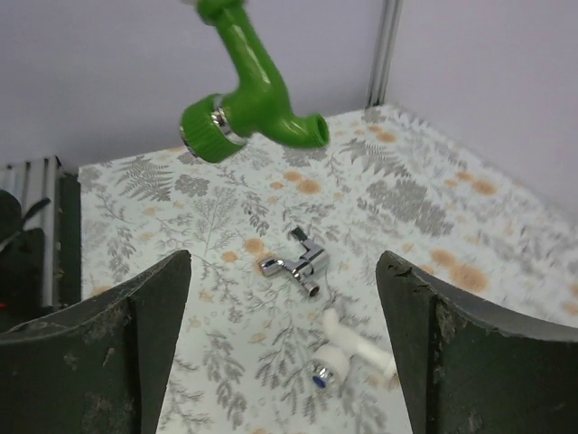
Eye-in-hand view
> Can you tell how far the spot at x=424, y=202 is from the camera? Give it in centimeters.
57.6cm.
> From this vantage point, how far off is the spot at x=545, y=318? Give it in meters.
0.419m.
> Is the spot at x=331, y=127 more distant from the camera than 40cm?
Yes.
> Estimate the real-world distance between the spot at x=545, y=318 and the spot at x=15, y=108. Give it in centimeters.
84.8cm.
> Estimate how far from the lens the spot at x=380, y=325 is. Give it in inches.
16.1in.
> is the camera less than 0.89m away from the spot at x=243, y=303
Yes.
